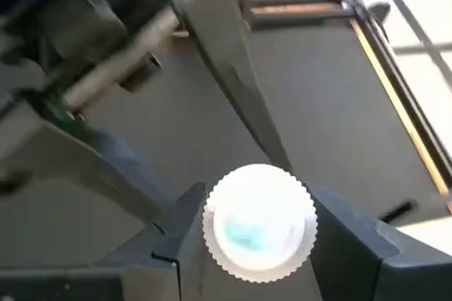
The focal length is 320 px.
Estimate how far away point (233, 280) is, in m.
0.401
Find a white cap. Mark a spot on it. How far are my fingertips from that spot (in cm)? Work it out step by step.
Where the fingertips would meet: pixel (263, 201), depth ≈ 10.9 cm
White cap: pixel (258, 224), depth ≈ 8.1 cm
Forward = object depth - fingertip depth = 8.1 - 10.9 = -2.8 cm
Right of the fingertips ≈ -0.4 cm
Down from the fingertips ≈ 0.1 cm
Total distance = sqrt(forward^2 + right^2 + down^2) = sqrt((-2.8)^2 + (-0.4)^2 + 0.1^2) = 2.8 cm
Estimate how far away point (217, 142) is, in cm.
49.7
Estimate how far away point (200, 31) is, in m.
0.108
